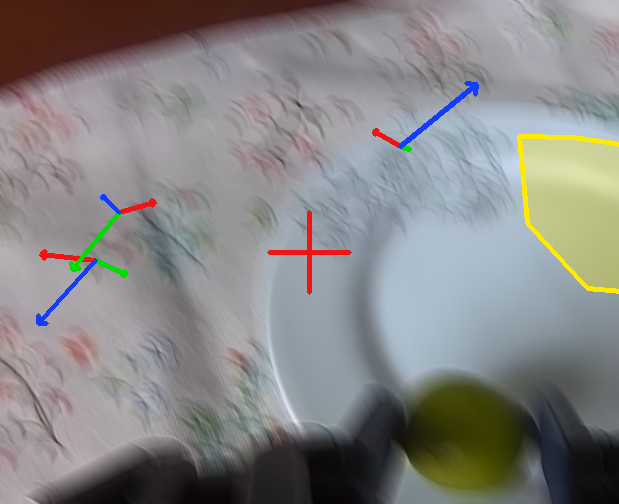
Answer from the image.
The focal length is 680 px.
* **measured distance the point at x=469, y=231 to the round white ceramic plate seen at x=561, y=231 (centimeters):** 3.6
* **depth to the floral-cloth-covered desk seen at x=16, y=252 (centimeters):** 24.7
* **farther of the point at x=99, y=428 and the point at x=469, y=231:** point at x=469, y=231
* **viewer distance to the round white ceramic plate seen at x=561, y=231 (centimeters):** 24.3
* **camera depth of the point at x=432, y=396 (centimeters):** 14.4
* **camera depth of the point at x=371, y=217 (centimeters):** 24.1
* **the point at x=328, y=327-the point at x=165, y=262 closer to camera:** point at x=328, y=327
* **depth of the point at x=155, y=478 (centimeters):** 9.3
